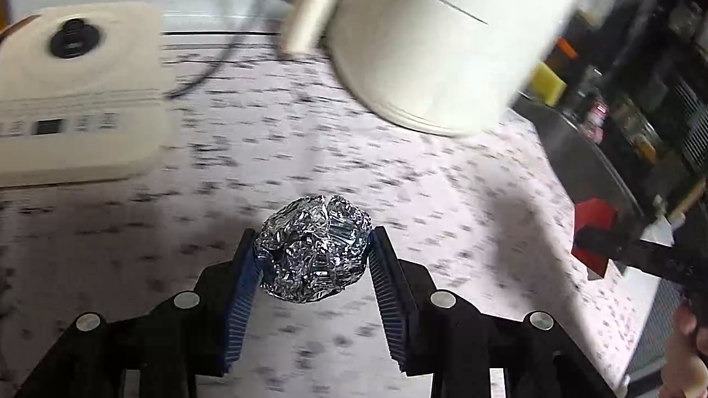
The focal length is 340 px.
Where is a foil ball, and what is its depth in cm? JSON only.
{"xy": [311, 250], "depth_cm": 11.3}
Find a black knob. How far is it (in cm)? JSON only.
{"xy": [75, 38], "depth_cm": 22.7}
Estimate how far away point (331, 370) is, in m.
0.159
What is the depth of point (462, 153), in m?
0.331
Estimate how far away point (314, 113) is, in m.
0.303
